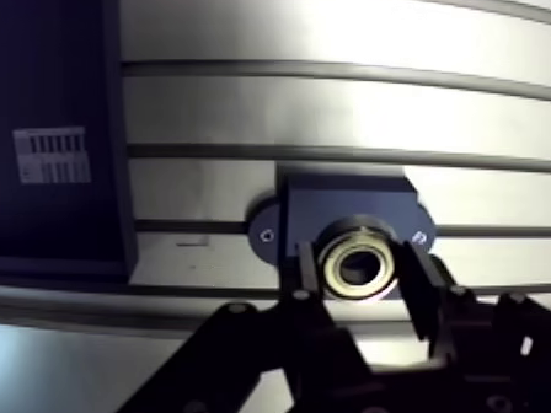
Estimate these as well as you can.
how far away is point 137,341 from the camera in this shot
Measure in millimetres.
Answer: 317 mm
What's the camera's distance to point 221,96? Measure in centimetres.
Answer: 26.1 cm
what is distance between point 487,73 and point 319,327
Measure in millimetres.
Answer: 215 mm
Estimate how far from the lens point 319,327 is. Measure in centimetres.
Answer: 11.4 cm
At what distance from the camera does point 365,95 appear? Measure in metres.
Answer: 0.263 m
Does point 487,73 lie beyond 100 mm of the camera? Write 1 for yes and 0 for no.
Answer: 1
